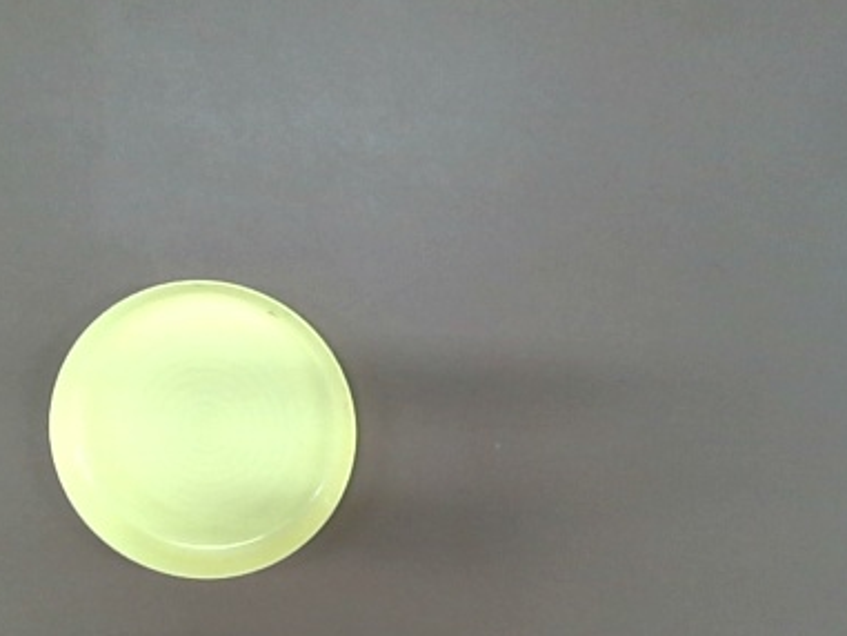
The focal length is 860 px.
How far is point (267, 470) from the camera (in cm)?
53.8
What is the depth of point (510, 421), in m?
0.536
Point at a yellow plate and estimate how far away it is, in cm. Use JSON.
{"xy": [201, 403], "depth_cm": 53.3}
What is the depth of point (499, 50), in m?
0.495
